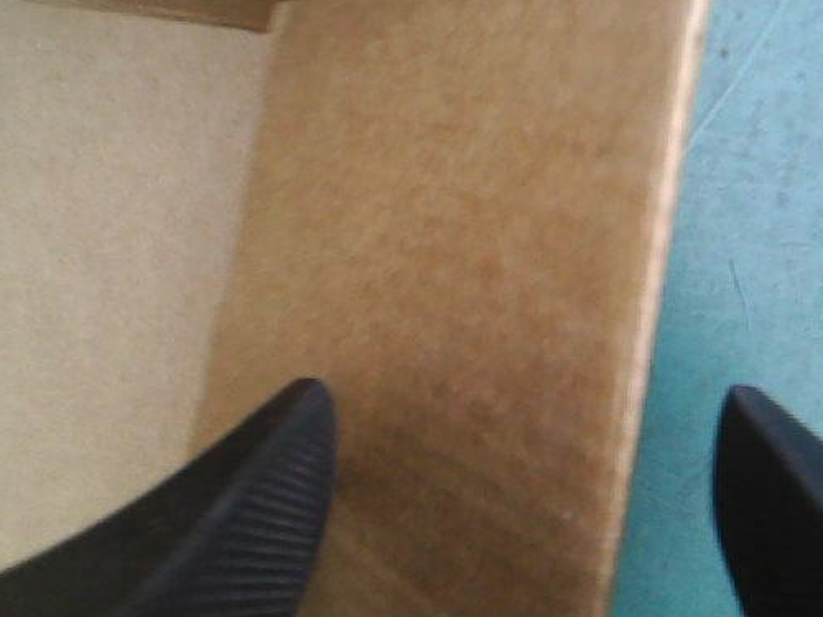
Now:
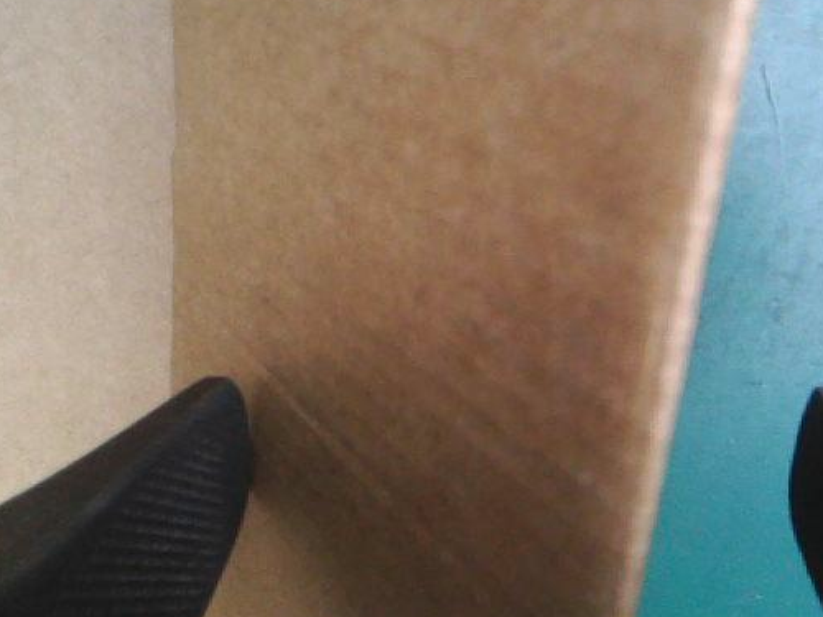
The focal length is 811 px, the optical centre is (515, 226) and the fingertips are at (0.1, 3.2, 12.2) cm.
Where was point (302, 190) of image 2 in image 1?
[344, 317]
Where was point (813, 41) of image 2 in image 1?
[772, 242]
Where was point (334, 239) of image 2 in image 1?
[369, 354]
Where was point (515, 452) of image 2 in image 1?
[514, 506]
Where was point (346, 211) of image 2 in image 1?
[382, 329]
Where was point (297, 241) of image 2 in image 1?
[333, 361]
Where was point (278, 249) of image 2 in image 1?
[313, 371]
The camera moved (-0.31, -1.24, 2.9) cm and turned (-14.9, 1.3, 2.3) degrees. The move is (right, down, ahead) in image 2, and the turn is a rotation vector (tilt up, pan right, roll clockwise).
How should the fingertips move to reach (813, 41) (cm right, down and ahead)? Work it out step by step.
In image 1: (772, 242)
Lens distortion: small
Corrected for the turn = (772, 242) rotated by (14.9, -1.3, -2.3) degrees = (756, 18)
Parallax in x = 756 − 813 = -57 px
Pixels from centre = 756 − 515 = 241 px
Depth = (focal length × move right − pixels from centre × move ahead) ÷ parallax = (811 × (-0.31) − 241 × 2.9) ÷ (-57) = (-251.41 − 698.9) ÷ (-57) = -950.31 ÷ (-57) = 16.7 cm
Right of the camera = (x − centre x) × depth ÷ focal length = (813 − 515) × 16.7 ÷ 811 = 6.1 cm
Down from the camera = (y − centre y) × depth ÷ focal length = (41 − 226) × 16.7 ÷ 811 = -3.8 cm
Offset = (right, down, depth) − fingertips = (6.1, -3.8, 16.7) − (0.1, 3.2, 12.2) = (6.0, -7.0, 4.5) cm
Would the fingertips close on that exact spot? no
